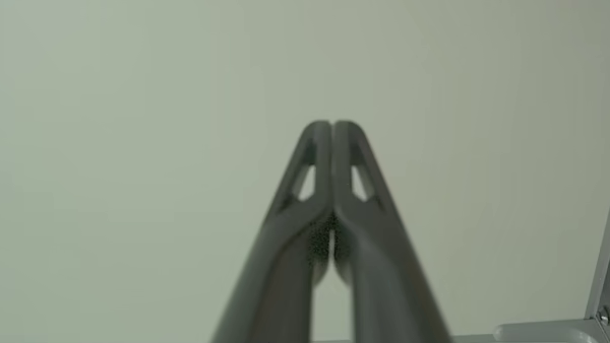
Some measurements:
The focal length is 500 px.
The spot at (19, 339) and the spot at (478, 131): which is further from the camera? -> spot at (19, 339)
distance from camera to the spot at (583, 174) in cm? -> 74.3
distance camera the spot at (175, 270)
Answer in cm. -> 87.4
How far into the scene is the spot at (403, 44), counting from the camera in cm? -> 64.0
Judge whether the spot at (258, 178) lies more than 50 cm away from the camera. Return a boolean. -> True
